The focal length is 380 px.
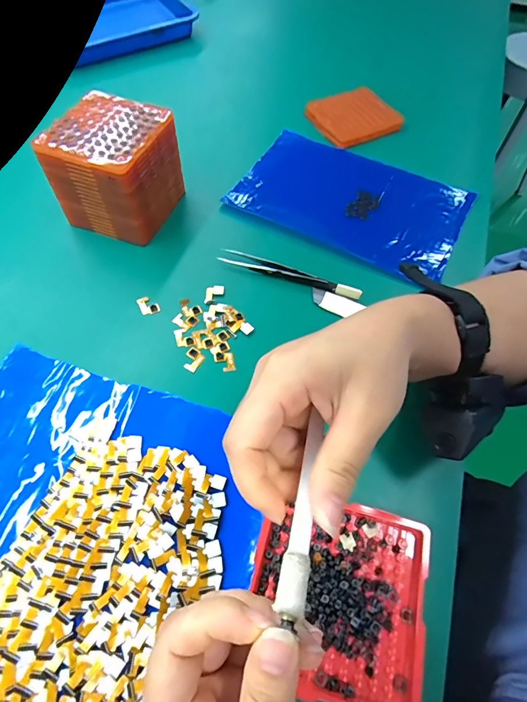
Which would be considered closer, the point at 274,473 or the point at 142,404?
the point at 274,473

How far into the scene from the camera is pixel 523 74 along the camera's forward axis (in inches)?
41.07

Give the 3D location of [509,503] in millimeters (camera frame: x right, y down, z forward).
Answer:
(186, 115, 283)

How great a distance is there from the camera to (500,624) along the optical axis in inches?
8.90

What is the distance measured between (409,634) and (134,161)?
1.208 feet

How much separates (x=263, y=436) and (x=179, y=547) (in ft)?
0.403

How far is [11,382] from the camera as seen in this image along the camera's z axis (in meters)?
0.279

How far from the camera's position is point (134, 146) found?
0.985ft

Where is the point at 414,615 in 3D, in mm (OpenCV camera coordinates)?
(86, 150, 213)

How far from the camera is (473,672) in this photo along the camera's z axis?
223 millimetres

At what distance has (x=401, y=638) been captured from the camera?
209mm

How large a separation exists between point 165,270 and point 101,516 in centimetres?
20.5

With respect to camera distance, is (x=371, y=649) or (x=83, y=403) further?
(x=83, y=403)

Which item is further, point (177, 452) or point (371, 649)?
point (177, 452)

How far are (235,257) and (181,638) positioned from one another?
28.0cm

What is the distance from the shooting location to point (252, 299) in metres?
0.322

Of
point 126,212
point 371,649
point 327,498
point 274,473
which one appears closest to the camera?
point 327,498

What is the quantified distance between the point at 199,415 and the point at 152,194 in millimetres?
199

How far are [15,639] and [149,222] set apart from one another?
305 mm

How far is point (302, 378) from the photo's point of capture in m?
0.162

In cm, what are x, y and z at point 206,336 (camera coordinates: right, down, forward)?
(-4.6, -1.2, 30.3)

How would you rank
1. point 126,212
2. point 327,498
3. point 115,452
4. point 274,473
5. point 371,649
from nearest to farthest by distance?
point 327,498 < point 274,473 < point 371,649 < point 115,452 < point 126,212

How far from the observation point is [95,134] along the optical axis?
305mm
